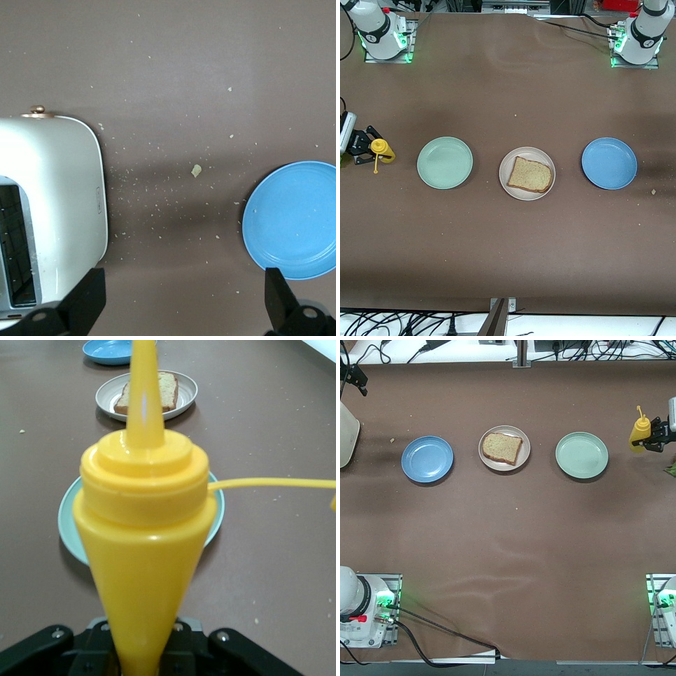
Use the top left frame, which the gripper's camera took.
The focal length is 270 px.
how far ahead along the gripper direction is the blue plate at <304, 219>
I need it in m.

0.278 metres

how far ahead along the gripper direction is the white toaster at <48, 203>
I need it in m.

0.095 metres

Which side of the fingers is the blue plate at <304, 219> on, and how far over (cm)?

right: 17.6 centimetres

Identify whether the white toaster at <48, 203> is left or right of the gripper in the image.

left

